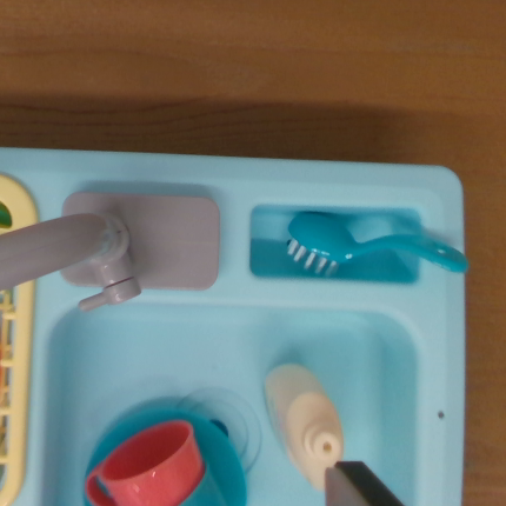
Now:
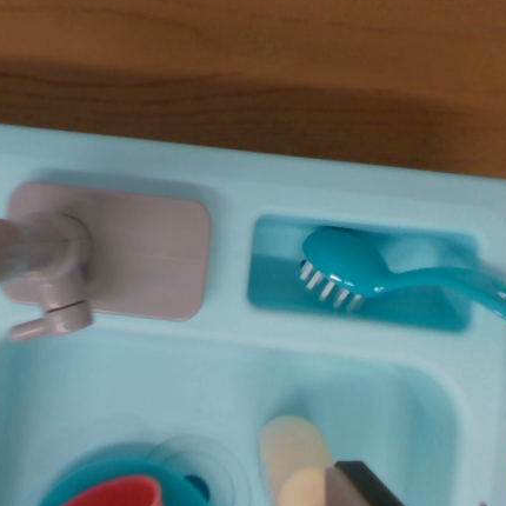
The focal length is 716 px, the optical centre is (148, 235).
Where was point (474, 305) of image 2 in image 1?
[421, 260]
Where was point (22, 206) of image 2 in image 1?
[73, 211]
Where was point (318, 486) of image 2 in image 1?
[316, 404]
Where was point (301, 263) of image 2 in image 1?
[288, 241]
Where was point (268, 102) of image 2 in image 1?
[248, 116]
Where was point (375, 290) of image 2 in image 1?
[346, 257]
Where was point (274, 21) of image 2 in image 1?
[248, 50]
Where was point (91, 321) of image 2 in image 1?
[139, 291]
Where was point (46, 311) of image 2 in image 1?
[104, 286]
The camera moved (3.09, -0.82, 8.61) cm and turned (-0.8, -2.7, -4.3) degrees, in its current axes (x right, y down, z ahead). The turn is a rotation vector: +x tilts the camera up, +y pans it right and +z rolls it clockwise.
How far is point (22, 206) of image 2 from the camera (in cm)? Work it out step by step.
Match in image 1: (73, 211)
Lens distortion: small
Corrected for the turn = (73, 211) rotated by (0.8, 2.7, 4.3) degrees = (109, 197)
Shift in x = 109 - 22 = 87 px
Pixels from centre = 109 - 148 = -39 px
Depth = (focal length × move right - pixels from centre × move ahead) / shift = (716 × 3.09 - (-39) × 8.61) / 87 = (2212.44 - (-335.79)) / 87 = 2548.23 / 87 = 29.3 cm
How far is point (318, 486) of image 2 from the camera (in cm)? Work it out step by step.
Match in image 1: (316, 404)
Lens distortion: small
Corrected for the turn = (316, 404) rotated by (0.8, 2.7, 4.3) degrees = (338, 409)
Shift in y = 409 - 486 = -77 px
Pixels from centre = 409 - 235 = 174 px
Depth = (focal length × move down - pixels from centre × move ahead) / shift = (716 × (-0.82) - 174 × 8.61) / (-77) = (-587.12 - 1498.14) / (-77) = -2085.26 / (-77) = 27.1 cm
